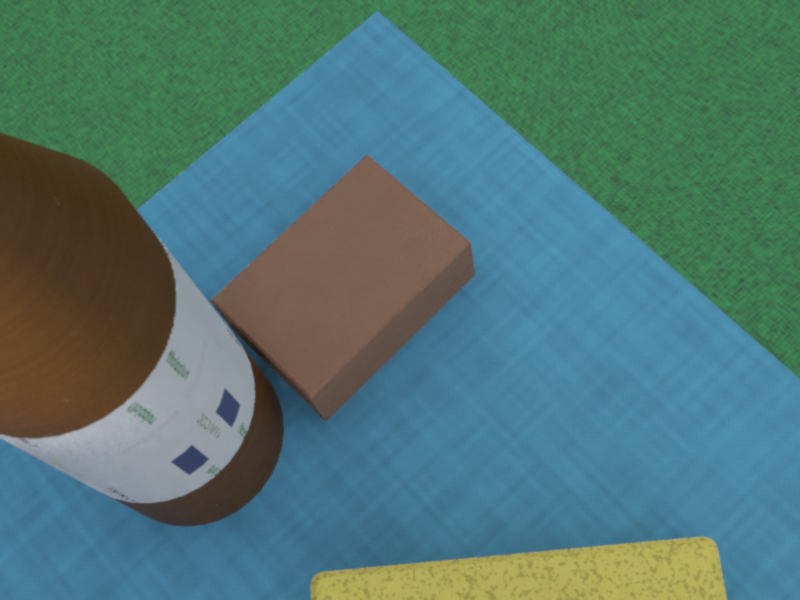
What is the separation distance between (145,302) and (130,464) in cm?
6.0

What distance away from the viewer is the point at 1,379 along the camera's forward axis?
0.216 metres

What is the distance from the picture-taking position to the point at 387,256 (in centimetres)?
34.6

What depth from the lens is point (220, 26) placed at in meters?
1.286

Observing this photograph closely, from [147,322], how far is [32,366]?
28 mm

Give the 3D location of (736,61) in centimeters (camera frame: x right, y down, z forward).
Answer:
(36.3, -25.7, 119.0)

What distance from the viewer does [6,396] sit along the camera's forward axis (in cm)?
22.0

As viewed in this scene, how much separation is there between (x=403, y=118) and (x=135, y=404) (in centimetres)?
18.2

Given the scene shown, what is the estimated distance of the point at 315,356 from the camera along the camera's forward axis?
13.26 inches

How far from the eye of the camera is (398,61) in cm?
40.5

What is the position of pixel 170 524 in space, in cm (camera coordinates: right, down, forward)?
(-7.3, 7.1, 35.0)

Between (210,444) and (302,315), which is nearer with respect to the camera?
(210,444)

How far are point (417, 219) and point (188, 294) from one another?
105mm

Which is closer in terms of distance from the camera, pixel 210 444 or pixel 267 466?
pixel 210 444

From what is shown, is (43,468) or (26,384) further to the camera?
(43,468)

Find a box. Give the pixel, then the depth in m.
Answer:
(346, 286), 0.344 m

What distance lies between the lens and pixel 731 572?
12.87 inches

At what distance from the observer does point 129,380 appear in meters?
0.240
